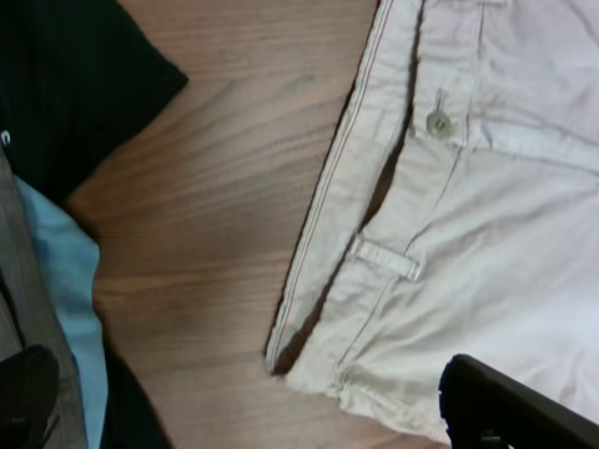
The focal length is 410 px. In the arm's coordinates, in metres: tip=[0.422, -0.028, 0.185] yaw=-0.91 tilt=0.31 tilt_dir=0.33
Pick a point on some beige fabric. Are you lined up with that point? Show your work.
Beige fabric: at (493, 270)
Spot straight below the gripper: (223, 228)
Error right in the picture ≈ 0.207 m
Error up in the picture ≈ -0.033 m
Picture right, in the arm's axes = (cos(yaw), sin(yaw)) = (cos(-0.91), sin(-0.91)) = (0.614, -0.790)
Picture up, in the arm's axes = (-sin(yaw), cos(yaw)) = (0.790, 0.614)
Move = error right × picture right + error up × picture up = 0.207 × (0.614, -0.790) + (-0.033) × (0.790, 0.614) = (0.101, -0.184) m
Goal = tip + move = (0.422, -0.028) + (0.101, -0.184) = (0.523, -0.212) m
Distance to move = √(0.101² + (-0.184)²) = 0.210 m
Lined up (within 0.02 m)? 0.210 ≥ 0.02, so no
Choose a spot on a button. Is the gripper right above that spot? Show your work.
Button: at (438, 122)
Spot straight below the gripper: (223, 228)
Error right in the picture ≈ 0.151 m
Error up in the picture ≈ 0.075 m
Picture right, in the arm's axes = (cos(yaw), sin(yaw)) = (cos(-0.91), sin(-0.91)) = (0.614, -0.790)
Picture up, in the arm's axes = (-sin(yaw), cos(yaw)) = (0.790, 0.614)
Move = error right × picture right + error up × picture up = 0.151 × (0.614, -0.790) + 0.075 × (0.790, 0.614) = (0.152, -0.073) m
Goal = tip + move = (0.422, -0.028) + (0.152, -0.073) = (0.574, -0.101) m
Distance to move = √(0.152² + (-0.073)²) = 0.169 m
Lined up (within 0.02 m)? 0.169 ≥ 0.02, so no
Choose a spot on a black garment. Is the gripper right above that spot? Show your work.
Black garment: at (89, 82)
Spot straight below the gripper: (223, 228)
Error right in the picture ≈ -0.083 m
Error up in the picture ≈ 0.094 m
Picture right, in the arm's axes = (cos(yaw), sin(yaw)) = (cos(-0.91), sin(-0.91)) = (0.614, -0.790)
Picture up, in the arm's axes = (-sin(yaw), cos(yaw)) = (0.790, 0.614)
Move = error right × picture right + error up × picture up = -0.083 × (0.614, -0.790) + 0.094 × (0.790, 0.614) = (0.023, 0.123) m
Goal = tip + move = (0.422, -0.028) + (0.023, 0.123) = (0.445, 0.095) m
Distance to move = √(0.023² + 0.123²) = 0.125 m
Lined up (within 0.02 m)? 0.125 ≥ 0.02, so no
